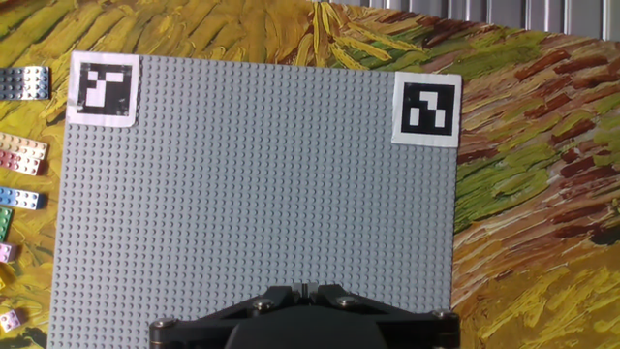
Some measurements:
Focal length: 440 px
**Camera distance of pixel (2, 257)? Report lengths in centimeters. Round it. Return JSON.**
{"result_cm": 41}

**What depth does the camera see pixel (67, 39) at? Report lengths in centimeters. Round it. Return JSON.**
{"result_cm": 43}

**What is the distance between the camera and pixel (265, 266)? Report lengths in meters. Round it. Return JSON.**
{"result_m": 0.42}

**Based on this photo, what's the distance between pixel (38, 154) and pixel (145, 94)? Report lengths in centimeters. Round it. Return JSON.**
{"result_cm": 12}

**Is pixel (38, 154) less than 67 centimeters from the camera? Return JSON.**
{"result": true}

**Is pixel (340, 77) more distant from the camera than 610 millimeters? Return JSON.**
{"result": false}

